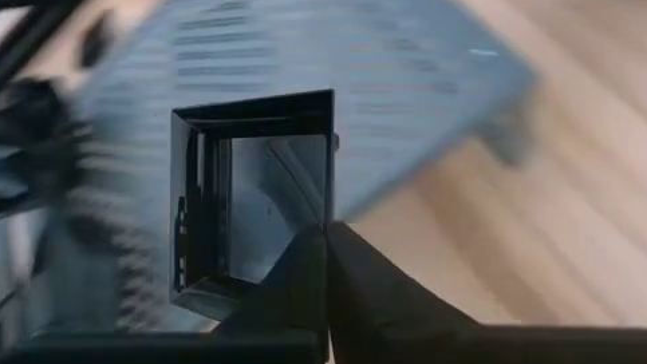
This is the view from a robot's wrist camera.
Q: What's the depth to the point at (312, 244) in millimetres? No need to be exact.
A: 91 mm
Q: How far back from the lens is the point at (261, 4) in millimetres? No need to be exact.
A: 250 mm
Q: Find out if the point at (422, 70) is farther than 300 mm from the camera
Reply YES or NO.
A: NO
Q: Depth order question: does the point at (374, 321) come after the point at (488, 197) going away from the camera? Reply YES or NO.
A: NO
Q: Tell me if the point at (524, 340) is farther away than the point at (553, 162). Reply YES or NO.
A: NO
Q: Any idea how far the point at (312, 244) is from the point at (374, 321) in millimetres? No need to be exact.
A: 27 mm
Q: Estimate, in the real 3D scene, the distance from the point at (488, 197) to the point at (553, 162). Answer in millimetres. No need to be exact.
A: 46 mm
